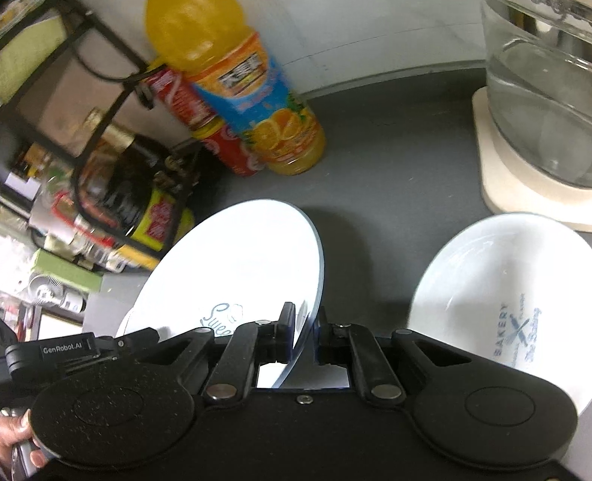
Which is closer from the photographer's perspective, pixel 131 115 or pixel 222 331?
pixel 222 331

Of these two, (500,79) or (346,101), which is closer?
(500,79)

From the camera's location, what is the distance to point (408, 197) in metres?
0.25

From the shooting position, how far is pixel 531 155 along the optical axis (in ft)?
0.45

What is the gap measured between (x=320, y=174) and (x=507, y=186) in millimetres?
200

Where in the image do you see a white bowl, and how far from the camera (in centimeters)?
[500, 288], 17.3 centimeters

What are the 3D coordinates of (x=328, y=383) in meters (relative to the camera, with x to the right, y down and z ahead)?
(0.027, 0.122, 0.213)

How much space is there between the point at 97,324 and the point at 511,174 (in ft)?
2.23

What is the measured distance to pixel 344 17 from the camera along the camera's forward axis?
0.21 m

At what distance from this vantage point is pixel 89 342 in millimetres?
153

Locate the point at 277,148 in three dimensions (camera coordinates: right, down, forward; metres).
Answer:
(-0.020, -0.096, 0.279)

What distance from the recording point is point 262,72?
0.690 feet

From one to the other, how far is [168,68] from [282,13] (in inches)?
5.02

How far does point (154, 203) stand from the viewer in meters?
0.29

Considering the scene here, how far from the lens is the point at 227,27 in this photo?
0.17 meters

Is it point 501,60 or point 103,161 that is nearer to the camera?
point 501,60

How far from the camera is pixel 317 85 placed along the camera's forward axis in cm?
29.5

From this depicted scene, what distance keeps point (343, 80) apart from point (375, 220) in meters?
0.17
